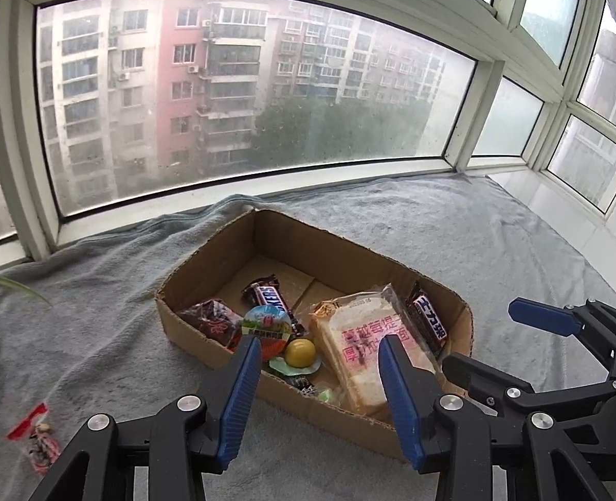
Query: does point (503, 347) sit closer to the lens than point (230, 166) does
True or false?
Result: true
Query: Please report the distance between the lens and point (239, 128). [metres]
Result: 0.418 m
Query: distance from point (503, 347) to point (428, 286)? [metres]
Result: 0.143 m
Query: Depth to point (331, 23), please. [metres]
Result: 0.373 m
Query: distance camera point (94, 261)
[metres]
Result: 0.318 m
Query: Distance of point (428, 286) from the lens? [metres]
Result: 0.304 m
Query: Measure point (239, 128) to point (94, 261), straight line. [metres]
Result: 0.262 m
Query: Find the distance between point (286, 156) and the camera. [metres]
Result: 0.496 m
